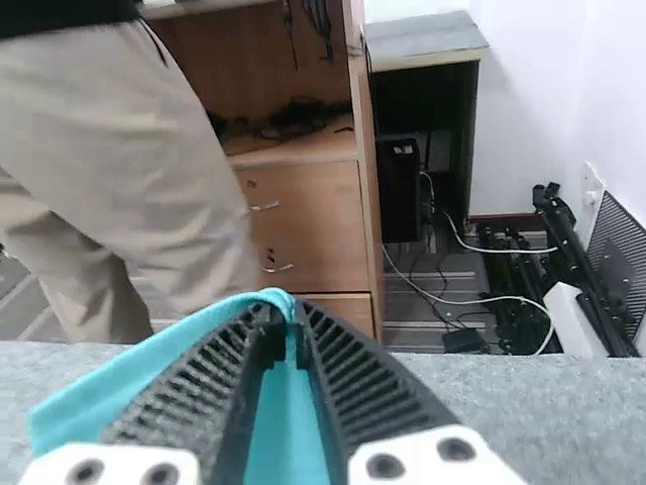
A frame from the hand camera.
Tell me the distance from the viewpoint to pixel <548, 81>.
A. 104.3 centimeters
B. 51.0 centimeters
A. 104.3 centimeters
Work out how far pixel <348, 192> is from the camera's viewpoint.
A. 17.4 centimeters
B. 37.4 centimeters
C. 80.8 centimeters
C. 80.8 centimeters
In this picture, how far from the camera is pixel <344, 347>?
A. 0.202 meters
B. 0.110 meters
B. 0.110 meters
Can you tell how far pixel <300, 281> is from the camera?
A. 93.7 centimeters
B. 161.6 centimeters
A. 93.7 centimeters
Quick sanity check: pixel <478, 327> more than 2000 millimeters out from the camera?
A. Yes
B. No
B. No
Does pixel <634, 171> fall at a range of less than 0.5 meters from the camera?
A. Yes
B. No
B. No
